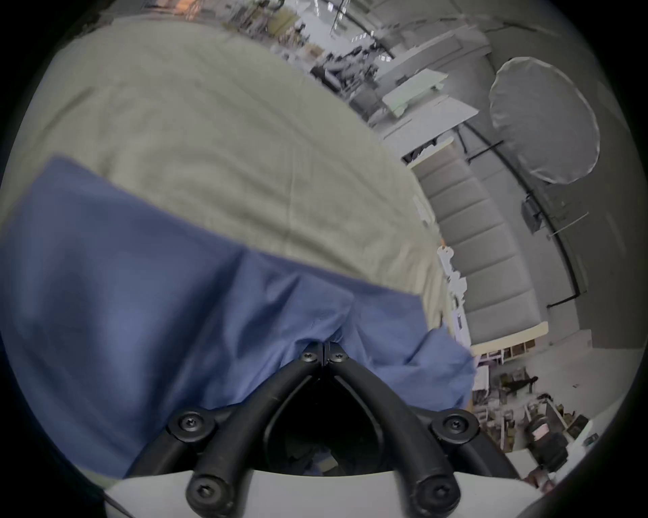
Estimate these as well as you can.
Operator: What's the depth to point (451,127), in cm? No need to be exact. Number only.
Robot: 182
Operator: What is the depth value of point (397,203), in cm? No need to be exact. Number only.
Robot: 48
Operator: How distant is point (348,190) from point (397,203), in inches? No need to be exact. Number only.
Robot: 10
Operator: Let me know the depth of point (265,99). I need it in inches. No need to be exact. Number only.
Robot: 9
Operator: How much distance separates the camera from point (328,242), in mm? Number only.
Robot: 200
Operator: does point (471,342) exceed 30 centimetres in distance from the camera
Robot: yes
